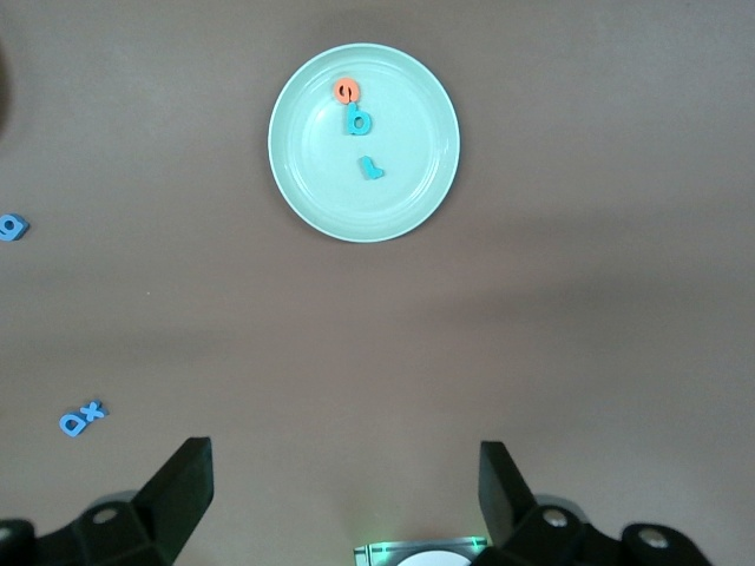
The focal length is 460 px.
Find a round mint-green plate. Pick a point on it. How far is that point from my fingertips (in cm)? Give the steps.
Where the fingertips would meet: at (350, 451), depth ≈ 16.4 cm
Round mint-green plate: at (321, 176), depth ≈ 50.0 cm
Ahead = object depth − fingertip depth = 50.0 − 16.4 = 33.6 cm
Right of the fingertips ≈ -5.4 cm
Down from the fingertips ≈ -17.9 cm
Distance = √(ahead² + right² + down²) = √(33.6² + (-5.4)² + (-17.9)²) = 38.5 cm
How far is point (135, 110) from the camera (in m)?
0.482
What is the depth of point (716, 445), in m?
0.625
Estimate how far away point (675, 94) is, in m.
0.485
